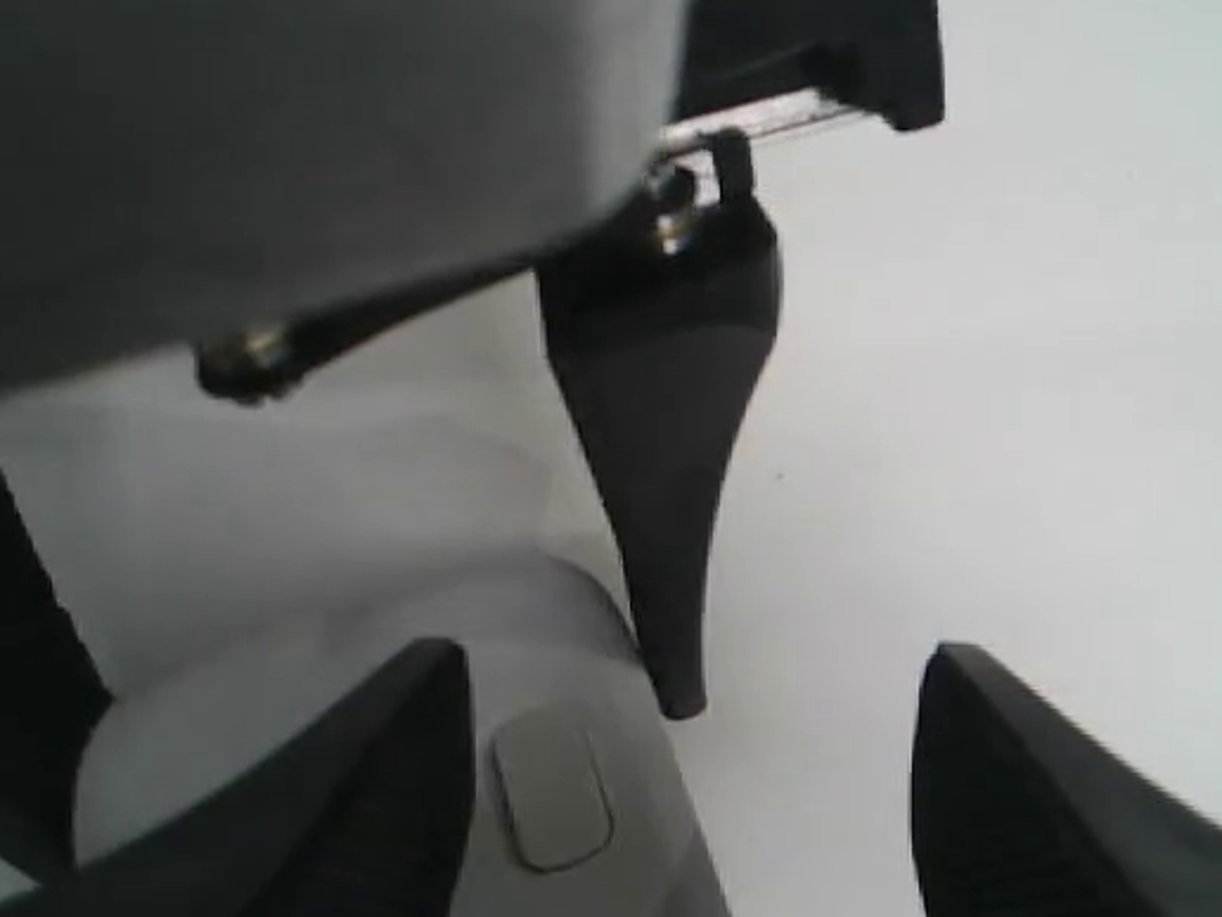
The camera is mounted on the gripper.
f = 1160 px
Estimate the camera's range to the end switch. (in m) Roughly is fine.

0.14 metres

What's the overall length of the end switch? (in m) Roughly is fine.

0.02 metres

